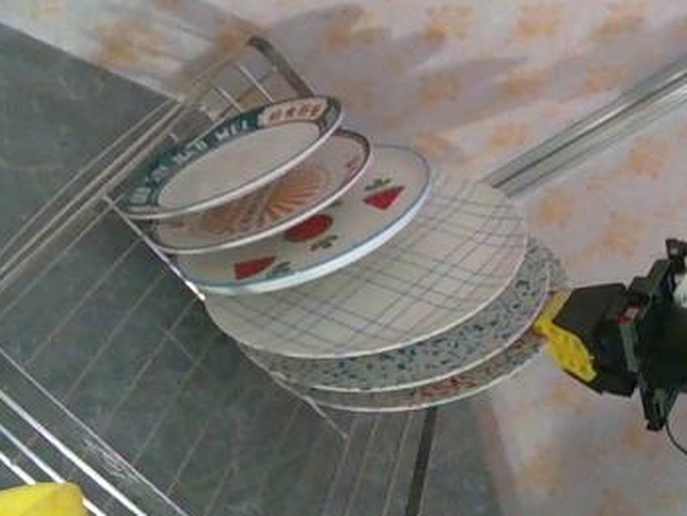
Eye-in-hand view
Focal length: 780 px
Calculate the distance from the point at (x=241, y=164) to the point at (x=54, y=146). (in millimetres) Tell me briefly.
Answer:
Just about 137mm.
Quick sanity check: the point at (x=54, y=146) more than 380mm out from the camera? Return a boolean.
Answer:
True
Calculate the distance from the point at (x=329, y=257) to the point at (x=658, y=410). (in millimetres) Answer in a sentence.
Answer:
It comes to 241mm.
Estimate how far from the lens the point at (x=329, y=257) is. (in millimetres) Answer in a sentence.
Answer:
Its depth is about 518mm.
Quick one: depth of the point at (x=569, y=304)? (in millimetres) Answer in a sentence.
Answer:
I'd estimate 526mm.
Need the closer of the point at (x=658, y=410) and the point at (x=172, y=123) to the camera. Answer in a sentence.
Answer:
That's the point at (x=658, y=410).
